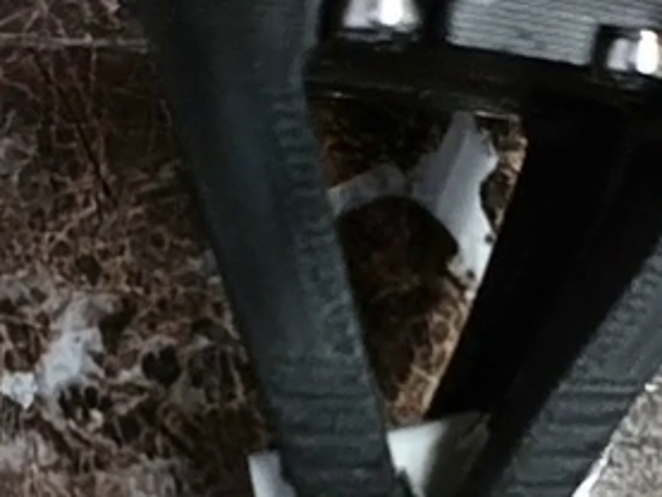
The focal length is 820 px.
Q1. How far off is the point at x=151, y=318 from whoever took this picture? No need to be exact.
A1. 12 centimeters

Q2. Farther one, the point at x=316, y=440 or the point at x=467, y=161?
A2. the point at x=467, y=161

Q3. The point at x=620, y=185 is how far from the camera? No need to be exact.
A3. 8 centimeters

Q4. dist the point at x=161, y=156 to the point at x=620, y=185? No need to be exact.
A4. 8 centimeters

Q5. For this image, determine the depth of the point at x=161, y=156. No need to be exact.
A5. 13 centimeters

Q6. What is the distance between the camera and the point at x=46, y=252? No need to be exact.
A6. 12 centimeters

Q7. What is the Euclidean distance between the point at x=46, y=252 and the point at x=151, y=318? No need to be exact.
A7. 2 centimeters

